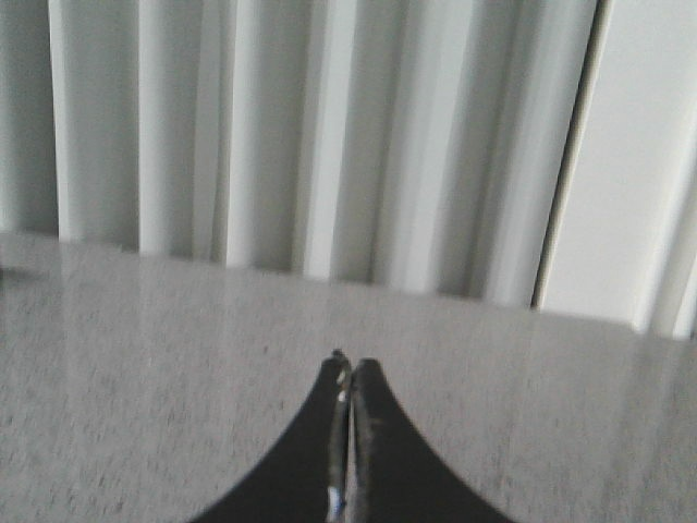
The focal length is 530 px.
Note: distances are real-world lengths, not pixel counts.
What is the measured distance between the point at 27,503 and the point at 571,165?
606mm

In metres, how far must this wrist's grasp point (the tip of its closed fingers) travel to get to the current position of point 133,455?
0.301

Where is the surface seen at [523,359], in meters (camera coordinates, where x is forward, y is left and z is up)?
(0.551, -0.176, -0.112)

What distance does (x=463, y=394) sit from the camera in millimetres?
473

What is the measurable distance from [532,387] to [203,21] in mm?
584

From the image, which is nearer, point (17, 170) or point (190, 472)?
point (190, 472)

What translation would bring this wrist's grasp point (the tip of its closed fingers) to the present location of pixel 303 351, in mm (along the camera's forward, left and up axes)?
(401, 49, -67)

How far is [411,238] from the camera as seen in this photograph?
27.64 inches

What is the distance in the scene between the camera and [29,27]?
28.28 inches

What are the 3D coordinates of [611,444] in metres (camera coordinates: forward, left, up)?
(0.425, -0.205, -0.153)

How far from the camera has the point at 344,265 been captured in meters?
0.719

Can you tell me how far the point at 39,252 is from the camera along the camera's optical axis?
2.302ft

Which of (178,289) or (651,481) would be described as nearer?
(651,481)

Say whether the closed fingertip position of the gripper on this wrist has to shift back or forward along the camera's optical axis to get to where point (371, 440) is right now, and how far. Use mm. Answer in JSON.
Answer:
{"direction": "back", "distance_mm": 37}

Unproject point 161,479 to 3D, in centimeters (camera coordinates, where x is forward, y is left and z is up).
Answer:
(34.0, 12.1, -14.5)

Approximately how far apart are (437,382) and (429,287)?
23.3 centimetres

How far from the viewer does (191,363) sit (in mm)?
476

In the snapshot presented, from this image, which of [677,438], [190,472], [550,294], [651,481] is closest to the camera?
[190,472]

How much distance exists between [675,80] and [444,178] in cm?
26.5

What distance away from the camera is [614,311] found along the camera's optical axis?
673 mm

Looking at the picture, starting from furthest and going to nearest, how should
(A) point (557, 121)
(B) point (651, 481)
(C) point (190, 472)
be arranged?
(A) point (557, 121), (B) point (651, 481), (C) point (190, 472)

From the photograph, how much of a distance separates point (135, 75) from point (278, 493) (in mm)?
777

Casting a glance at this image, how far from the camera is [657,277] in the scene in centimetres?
63.6

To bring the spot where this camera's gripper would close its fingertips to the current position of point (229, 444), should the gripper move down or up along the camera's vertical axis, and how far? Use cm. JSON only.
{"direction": "down", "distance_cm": 10.5}

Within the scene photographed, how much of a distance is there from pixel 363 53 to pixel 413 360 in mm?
360

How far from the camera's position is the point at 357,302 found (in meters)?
0.652

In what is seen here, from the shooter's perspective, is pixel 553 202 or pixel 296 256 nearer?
pixel 553 202
